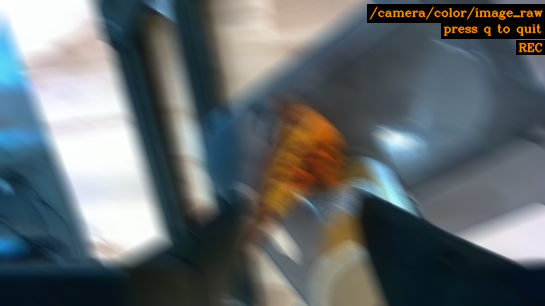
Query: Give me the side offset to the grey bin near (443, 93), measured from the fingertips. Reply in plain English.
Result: The sideways correction needed to align the end effector with the grey bin near (443, 93) is 0.11 m to the right.
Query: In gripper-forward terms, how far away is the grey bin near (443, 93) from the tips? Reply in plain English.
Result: Measured along the approach axis, the fingertips are short of the grey bin near (443, 93) by 0.10 m.
